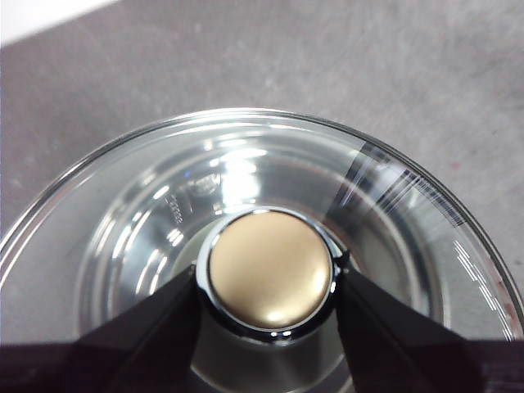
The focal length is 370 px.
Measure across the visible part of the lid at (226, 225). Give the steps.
Actual size ≈ 20.4 cm
Opposite edges: (13, 227), (475, 223)
Apparent size = √((475 - 13)² + (227 - 223)²) = 462 px
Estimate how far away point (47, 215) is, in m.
0.169
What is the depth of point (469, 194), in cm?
45.7
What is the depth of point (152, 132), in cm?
18.5
